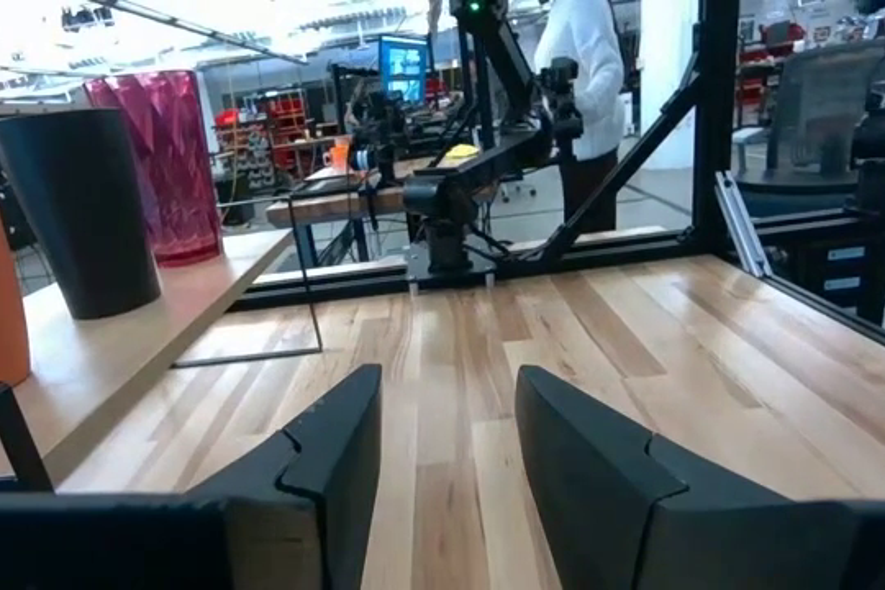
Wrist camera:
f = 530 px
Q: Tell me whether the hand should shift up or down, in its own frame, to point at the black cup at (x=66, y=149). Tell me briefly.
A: Go up.
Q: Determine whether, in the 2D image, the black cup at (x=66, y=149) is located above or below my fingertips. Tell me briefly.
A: In the 2D image, the black cup at (x=66, y=149) is above the fingertips.
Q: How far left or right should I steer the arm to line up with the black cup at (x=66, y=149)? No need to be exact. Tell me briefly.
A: It's 21 centimetres to the left.
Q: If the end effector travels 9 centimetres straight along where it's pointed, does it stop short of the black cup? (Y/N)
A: Y
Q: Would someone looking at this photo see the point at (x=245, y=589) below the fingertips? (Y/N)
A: Y.
